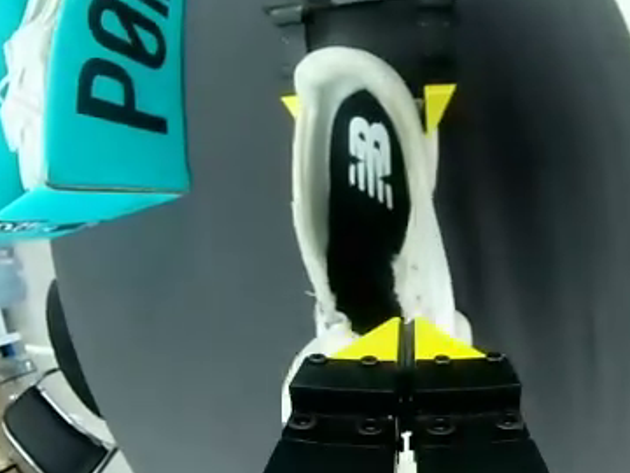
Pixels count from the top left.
Euclidean distance the spot at pixel <177, 204> to the black insole at <368, 209>: 19 centimeters
the spot at pixel <489, 261> ↔ the spot at pixel <373, 202> distance: 10 centimeters
the spot at pixel <373, 202> observed depth: 24 centimeters
straight-line distance the spot at pixel <261, 41> to the spot at pixel <174, 381>: 35 centimeters
the spot at pixel <426, 444>–the spot at pixel <604, 2> distance: 35 centimeters
camera depth of the black insole at <368, 209>: 24 centimeters
